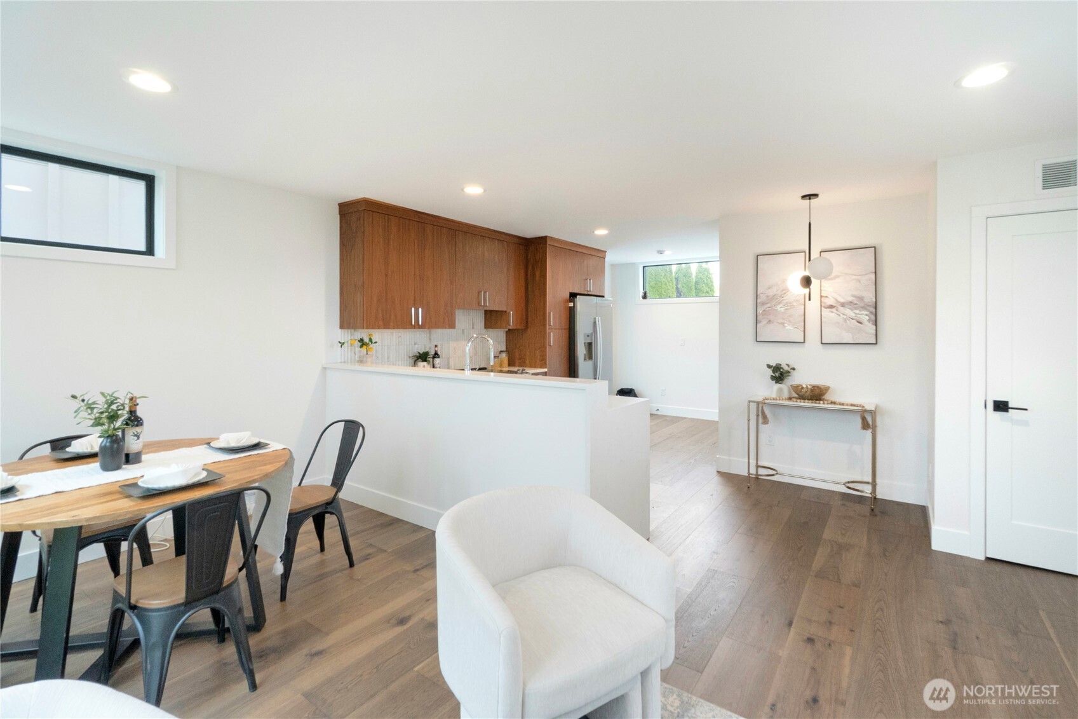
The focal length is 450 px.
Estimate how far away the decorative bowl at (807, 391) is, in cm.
382.0
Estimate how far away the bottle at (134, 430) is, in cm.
214.5
